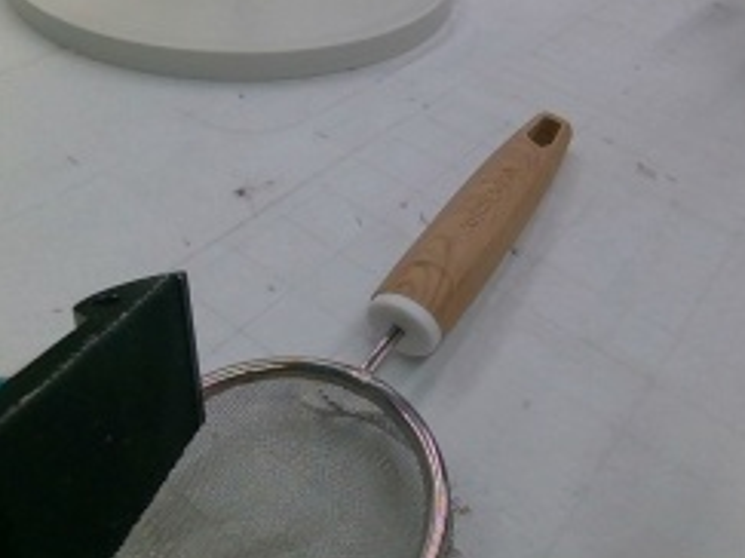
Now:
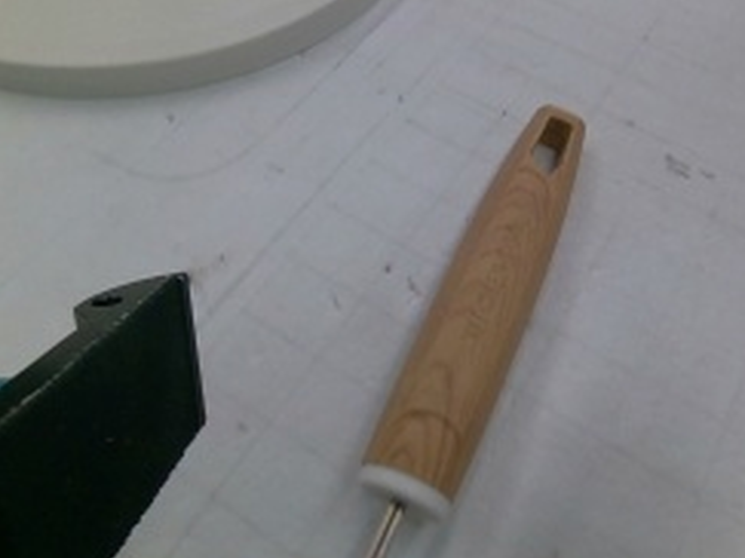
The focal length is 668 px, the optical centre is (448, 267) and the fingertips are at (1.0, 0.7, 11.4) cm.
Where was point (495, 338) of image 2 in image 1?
[487, 231]
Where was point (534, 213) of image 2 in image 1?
[527, 165]
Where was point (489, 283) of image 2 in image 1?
[486, 197]
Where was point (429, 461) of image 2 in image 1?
[427, 293]
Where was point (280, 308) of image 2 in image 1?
[313, 218]
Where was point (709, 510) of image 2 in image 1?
[661, 391]
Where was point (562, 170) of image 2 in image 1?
[551, 147]
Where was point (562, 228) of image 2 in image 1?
[547, 192]
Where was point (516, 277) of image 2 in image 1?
[508, 199]
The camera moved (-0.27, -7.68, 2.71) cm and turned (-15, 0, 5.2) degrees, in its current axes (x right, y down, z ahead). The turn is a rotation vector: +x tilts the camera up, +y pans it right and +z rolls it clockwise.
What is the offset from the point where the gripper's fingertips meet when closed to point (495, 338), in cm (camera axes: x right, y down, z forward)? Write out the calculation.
Match in image 1: (487, 231)
Lens distortion: small
Without the rotation = (487, 231) rotated by (15, 0, -5.2) degrees = (477, 45)
Disparity in y = 45 - 338 = -293 px
Pixels from centre = 45 - 267 = -222 px
Depth = (focal length * move down - pixels from centre * move ahead) / disparity = (668 * (-7.68) - (-222) * 2.71) / (-293) = (-5130.24 - (-601.62)) / (-293) = -4528.62 / (-293) = 15.5 cm
Right of the camera = (x - centre x) * depth / focal length = (495 - 448) * 15.5 / 668 = 1.1 cm
Down from the camera = (y - centre y) * depth / focal length = (338 - 267) * 15.5 / 668 = 1.6 cm
From the fingertips = (right, down, depth) - fingertips = (1.1, 1.6, 15.5) - (1.0, 0.7, 11.4) = (0.1, 0.9, 4.1) cm
Between the fingers? no
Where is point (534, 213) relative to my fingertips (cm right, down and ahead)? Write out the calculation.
Match in image 1: (527, 165)
Lens distortion: small
Without the rotation = (527, 165) rotated by (15, 0, -5.2) degrees = (515, -33)
Disparity in y = -33 - 213 = -246 px
Pixels from centre = -33 - 267 = -300 px
Depth = (focal length * move down - pixels from centre * move ahead) / disparity = (668 * (-7.68) - (-300) * 2.71) / (-246) = (-5130.24 - (-813)) / (-246) = -4317.24 / (-246) = 17.5 cm
Right of the camera = (x - centre x) * depth / focal length = (534 - 448) * 17.5 / 668 = 2.3 cm
Down from the camera = (y - centre y) * depth / focal length = (213 - 267) * 17.5 / 668 = -1.4 cm
From the fingertips = (right, down, depth) - fingertips = (2.3, -1.4, 17.5) - (1.0, 0.7, 11.4) = (1.3, -2.1, 6.1) cm
Between the fingers? no
